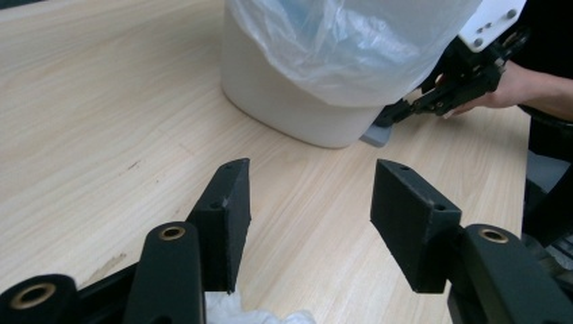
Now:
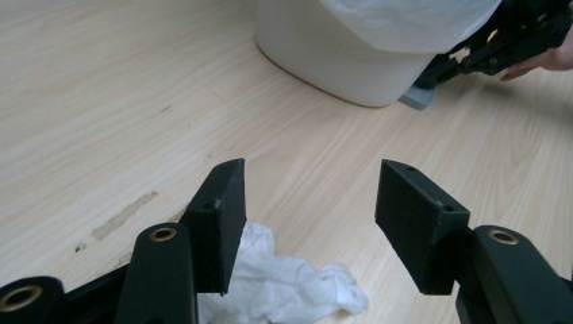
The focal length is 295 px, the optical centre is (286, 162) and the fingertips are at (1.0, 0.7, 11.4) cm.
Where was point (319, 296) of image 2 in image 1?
out of view
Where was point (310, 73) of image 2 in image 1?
[274, 119]
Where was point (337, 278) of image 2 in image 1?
out of view
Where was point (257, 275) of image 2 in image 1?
out of view
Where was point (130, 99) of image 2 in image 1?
[97, 157]
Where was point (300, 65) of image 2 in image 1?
[265, 112]
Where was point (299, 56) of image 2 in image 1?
[263, 105]
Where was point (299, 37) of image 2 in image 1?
[261, 89]
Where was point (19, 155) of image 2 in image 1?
out of view
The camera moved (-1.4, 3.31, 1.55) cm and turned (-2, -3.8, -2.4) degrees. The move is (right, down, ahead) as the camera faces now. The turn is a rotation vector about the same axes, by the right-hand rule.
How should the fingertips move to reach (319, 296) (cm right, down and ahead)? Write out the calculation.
Same point in image 1: out of view, so can't triangulate
Depth ≈ 17.3 cm
Right of the camera = (x − centre x) × depth ÷ focal length = (319 − 286) × 17.3 ÷ 295 = 1.9 cm
Down from the camera = (y − centre y) × depth ÷ focal length = (296 − 162) × 17.3 ÷ 295 = 7.9 cm
Offset = (right, down, depth) − fingertips = (1.9, 7.9, 17.3) − (1.0, 0.7, 11.4) = (0.9, 7.2, 5.9) cm
Would the fingertips close on that exact spot? no
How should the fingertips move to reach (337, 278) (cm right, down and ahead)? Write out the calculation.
Same point in image 1: out of view, so can't triangulate
Depth ≈ 19.0 cm
Right of the camera = (x − centre x) × depth ÷ focal length = (337 − 286) × 19.0 ÷ 295 = 3.3 cm
Down from the camera = (y − centre y) × depth ÷ focal length = (278 − 162) × 19.0 ÷ 295 = 7.5 cm
Offset = (right, down, depth) − fingertips = (3.3, 7.5, 19.0) − (1.0, 0.7, 11.4) = (2.3, 6.8, 7.6) cm
Would the fingertips close on that exact spot? no
